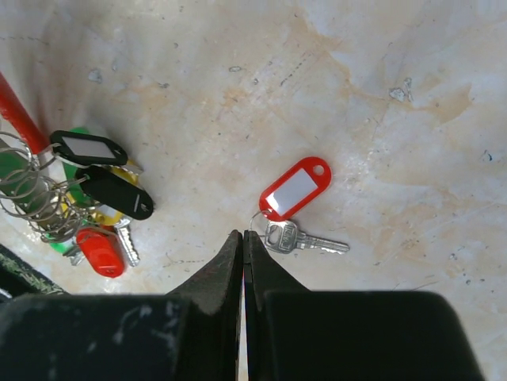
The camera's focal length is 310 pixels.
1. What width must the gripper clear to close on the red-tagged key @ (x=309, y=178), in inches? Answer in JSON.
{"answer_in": 0.9}
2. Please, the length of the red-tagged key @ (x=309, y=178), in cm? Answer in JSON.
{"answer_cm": 4.9}
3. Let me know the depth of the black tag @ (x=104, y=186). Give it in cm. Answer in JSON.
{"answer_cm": 17.8}
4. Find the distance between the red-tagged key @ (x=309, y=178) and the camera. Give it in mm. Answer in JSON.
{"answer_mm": 180}
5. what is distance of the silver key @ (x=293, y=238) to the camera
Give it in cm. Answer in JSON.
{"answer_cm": 19.6}
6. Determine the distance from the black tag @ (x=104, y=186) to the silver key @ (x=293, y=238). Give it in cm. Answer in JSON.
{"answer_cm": 11.7}
